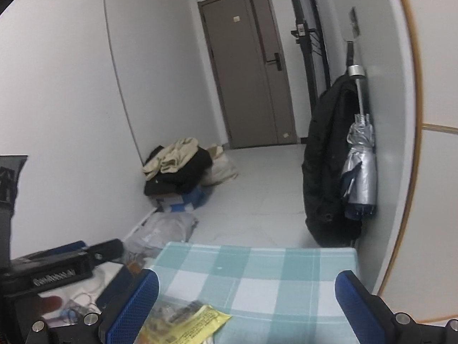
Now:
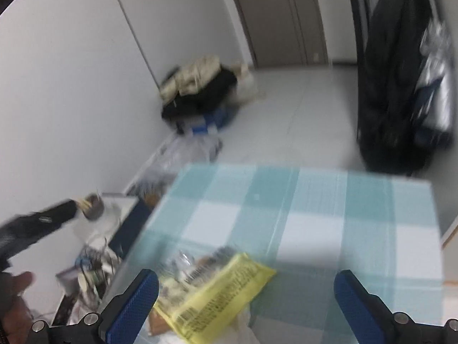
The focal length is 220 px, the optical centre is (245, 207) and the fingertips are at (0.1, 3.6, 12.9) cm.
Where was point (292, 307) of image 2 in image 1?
[242, 338]
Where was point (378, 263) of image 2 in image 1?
[304, 308]
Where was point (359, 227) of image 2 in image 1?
[291, 285]
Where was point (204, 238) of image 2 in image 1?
[181, 296]
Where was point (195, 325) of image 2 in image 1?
out of view
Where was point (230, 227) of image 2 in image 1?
[200, 288]
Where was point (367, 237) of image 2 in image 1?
[297, 291]
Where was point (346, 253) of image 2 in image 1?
[280, 303]
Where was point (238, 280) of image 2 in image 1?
[204, 320]
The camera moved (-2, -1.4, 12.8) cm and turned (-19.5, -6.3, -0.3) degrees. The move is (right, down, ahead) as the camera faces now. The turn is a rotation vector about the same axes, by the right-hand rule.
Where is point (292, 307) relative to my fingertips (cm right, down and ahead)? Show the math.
In image 1: (242, 338)
Lens distortion: too large to triangulate
Depth ≈ 21.0 cm
Right of the camera ≈ 4.9 cm
Down from the camera ≈ 10.4 cm
From the fingertips = (right, down, depth) - fingertips = (4.9, 10.4, 21.0) - (0.1, 3.6, 12.9) = (4.8, 6.8, 8.1) cm
Is that point where the fingertips would close? no
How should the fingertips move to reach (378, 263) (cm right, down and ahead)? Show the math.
In image 1: (304, 308)
Lens distortion: too large to triangulate
Depth ≈ 20.6 cm
Right of the camera ≈ 14.8 cm
Down from the camera ≈ 6.2 cm
From the fingertips = (right, down, depth) - fingertips = (14.8, 6.2, 20.6) - (0.1, 3.6, 12.9) = (14.7, 2.6, 7.7) cm
Is that point where the fingertips would close? no
